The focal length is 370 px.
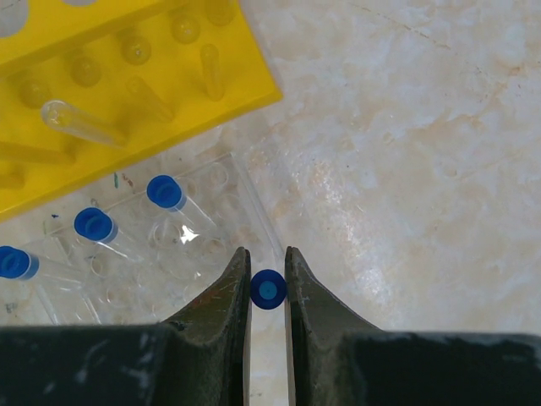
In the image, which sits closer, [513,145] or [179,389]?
[179,389]

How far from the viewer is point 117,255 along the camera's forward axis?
0.775ft

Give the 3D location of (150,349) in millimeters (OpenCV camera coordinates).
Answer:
(-11, 14, 34)

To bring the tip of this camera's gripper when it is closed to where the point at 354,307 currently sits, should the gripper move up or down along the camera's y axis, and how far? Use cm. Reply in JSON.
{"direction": "down", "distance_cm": 5.0}

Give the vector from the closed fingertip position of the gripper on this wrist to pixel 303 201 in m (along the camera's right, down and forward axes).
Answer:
(0.021, -0.022, 0.094)

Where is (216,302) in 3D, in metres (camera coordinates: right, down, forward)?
(-0.013, 0.025, 0.091)

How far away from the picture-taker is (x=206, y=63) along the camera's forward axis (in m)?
0.176

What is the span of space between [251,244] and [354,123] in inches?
4.15

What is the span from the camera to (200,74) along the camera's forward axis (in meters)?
0.221

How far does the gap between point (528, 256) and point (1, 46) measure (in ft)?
1.066

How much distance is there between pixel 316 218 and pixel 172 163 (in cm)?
10.0

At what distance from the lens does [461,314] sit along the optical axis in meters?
0.253

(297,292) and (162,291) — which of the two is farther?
(162,291)

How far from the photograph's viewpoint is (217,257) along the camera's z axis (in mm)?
240

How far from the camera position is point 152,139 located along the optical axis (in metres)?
0.222

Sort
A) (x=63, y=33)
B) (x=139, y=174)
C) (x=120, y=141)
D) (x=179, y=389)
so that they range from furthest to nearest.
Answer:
(x=139, y=174), (x=120, y=141), (x=63, y=33), (x=179, y=389)

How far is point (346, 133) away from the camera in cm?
24.2

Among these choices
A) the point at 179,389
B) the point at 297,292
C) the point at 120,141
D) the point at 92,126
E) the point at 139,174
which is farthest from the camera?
the point at 139,174

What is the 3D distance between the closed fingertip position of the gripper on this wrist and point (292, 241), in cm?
9.5

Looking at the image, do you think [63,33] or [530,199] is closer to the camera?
[63,33]

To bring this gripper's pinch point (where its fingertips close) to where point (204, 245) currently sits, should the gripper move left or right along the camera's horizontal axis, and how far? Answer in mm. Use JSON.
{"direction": "left", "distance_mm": 43}

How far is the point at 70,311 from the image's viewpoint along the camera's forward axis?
236 mm

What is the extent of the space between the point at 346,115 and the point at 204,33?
0.102 metres

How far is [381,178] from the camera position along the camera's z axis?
24.5 cm

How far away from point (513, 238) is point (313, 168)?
15.3cm

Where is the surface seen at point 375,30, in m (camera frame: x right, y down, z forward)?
(0.070, -0.115, 0.240)

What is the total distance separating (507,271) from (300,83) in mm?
197
